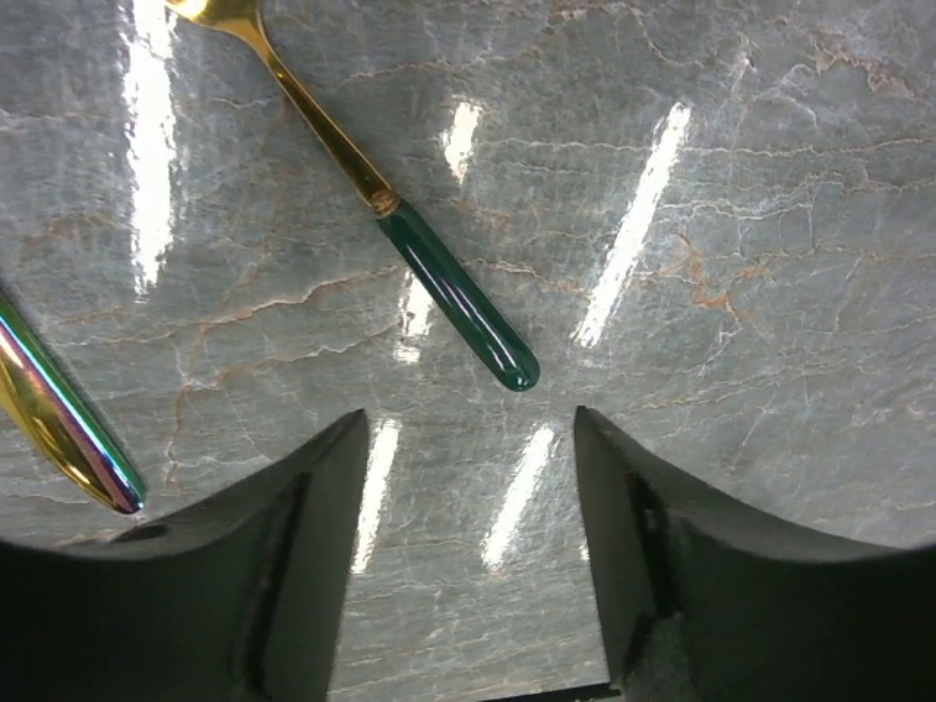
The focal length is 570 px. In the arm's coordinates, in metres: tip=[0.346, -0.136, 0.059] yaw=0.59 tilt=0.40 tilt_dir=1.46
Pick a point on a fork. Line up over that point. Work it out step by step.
Fork: pixel (440, 277)
Spot straight below the gripper: (431, 329)
Gap right in the image: about 0.003 m
Gap up in the image: about 0.022 m
Image right, in the arm's axes = (cos(yaw), sin(yaw)) = (cos(0.59), sin(0.59)) = (0.831, 0.556)
Image up, in the arm's axes = (-sin(yaw), cos(yaw)) = (-0.556, 0.831)
Move = gap right * image right + gap up * image up = 0.003 * (0.831, 0.556) + 0.022 * (-0.556, 0.831) = (-0.010, 0.020) m
Goal = tip + move = (0.346, -0.136) + (-0.010, 0.020) = (0.336, -0.116) m
Distance to move = sqrt((-0.010)^2 + 0.020^2) = 0.022 m
Already lined up (within 0.02 m)? 0.022 >= 0.02, so no
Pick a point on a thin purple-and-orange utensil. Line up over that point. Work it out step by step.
Thin purple-and-orange utensil: pixel (57, 419)
Spot straight below the gripper: (431, 329)
Gap right in the image: about -0.115 m
Gap up in the image: about -0.010 m
Image right, in the arm's axes = (cos(yaw), sin(yaw)) = (cos(0.59), sin(0.59)) = (0.831, 0.556)
Image up, in the arm's axes = (-sin(yaw), cos(yaw)) = (-0.556, 0.831)
Move = gap right * image right + gap up * image up = -0.115 * (0.831, 0.556) + (-0.010) * (-0.556, 0.831) = (-0.090, -0.072) m
Goal = tip + move = (0.346, -0.136) + (-0.090, -0.072) = (0.256, -0.208) m
Distance to move = sqrt((-0.090)^2 + (-0.072)^2) = 0.115 m
Already lined up (within 0.02 m)? 0.115 >= 0.02, so no
